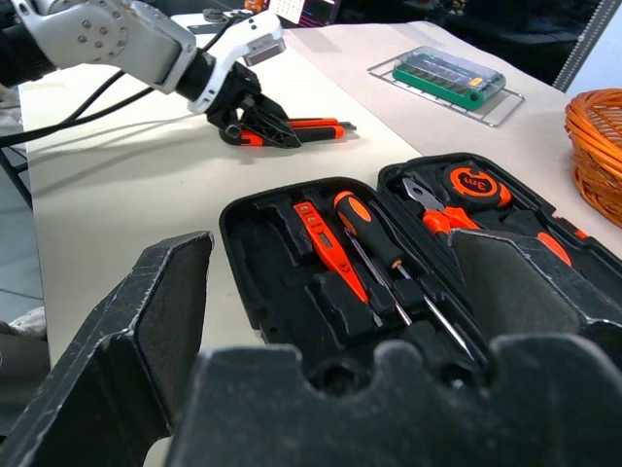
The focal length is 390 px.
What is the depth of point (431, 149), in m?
0.445
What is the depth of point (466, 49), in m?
0.732
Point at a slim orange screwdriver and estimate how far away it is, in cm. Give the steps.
Pixel: (327, 255)
Opposite edges: (321, 260), (342, 246)
Size in the image = sqrt((342 - 321)^2 + (260 - 246)^2) = 25 px
Real size: about 1.9 cm
Distance = focal length * real size / size in the image = 390 * 1.9 / 25 = 29.6 cm
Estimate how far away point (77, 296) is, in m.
0.254
